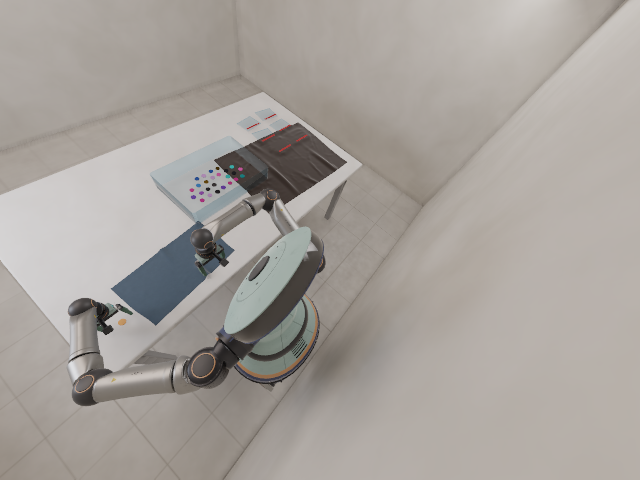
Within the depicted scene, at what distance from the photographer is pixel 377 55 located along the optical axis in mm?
2135

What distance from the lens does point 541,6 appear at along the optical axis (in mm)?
1429

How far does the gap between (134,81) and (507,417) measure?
11.731 ft

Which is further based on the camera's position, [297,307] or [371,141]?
[371,141]

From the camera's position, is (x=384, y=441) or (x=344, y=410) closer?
(x=384, y=441)

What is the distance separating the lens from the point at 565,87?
1020 mm

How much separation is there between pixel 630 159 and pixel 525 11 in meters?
1.92

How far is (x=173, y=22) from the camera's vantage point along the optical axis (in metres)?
2.37

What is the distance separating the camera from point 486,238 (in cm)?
60.8

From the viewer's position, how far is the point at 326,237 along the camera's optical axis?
231.0 cm

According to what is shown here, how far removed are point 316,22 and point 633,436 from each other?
3.12 m

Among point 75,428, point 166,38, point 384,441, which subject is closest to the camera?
point 384,441

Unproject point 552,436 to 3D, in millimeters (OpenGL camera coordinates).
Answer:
(202, -171, -202)

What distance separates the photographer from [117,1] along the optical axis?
1985 mm

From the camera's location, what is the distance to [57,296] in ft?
3.25

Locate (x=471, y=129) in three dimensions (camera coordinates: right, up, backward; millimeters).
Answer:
(1327, 968, -2037)

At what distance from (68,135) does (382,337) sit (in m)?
3.29

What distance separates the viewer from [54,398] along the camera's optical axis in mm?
1361

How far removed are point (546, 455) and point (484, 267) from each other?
37.6cm

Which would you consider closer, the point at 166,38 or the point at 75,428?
the point at 75,428

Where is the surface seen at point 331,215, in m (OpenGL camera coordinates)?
(0.122, 0.259, -2.458)

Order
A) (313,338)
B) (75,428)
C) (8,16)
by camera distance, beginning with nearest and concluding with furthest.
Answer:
(313,338) < (75,428) < (8,16)

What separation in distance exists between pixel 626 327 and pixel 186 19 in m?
3.67
